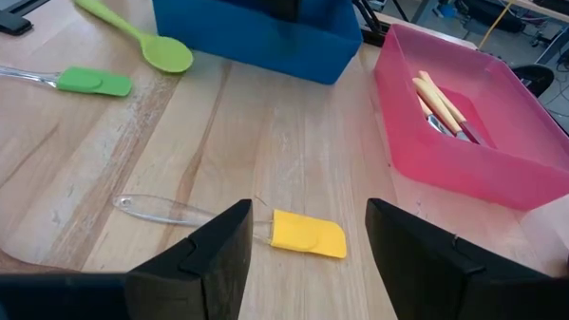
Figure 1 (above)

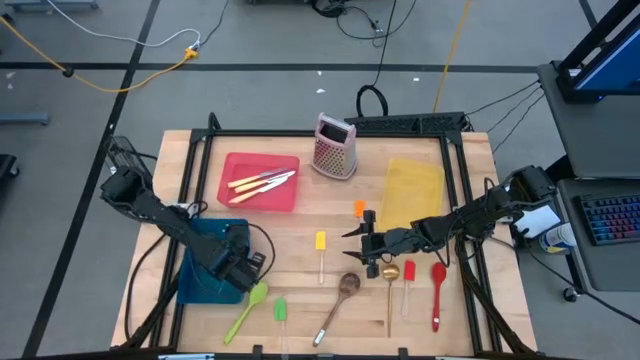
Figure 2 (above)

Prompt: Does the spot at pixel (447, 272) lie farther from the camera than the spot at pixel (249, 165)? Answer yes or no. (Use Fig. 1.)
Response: No

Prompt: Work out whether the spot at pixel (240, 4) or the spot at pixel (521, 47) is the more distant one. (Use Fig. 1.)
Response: The spot at pixel (521, 47), I'd say.

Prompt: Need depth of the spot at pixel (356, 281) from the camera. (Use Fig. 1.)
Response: Looks like 0.226 meters.

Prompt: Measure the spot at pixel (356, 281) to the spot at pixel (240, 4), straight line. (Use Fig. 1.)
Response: Somewhere around 0.438 meters.

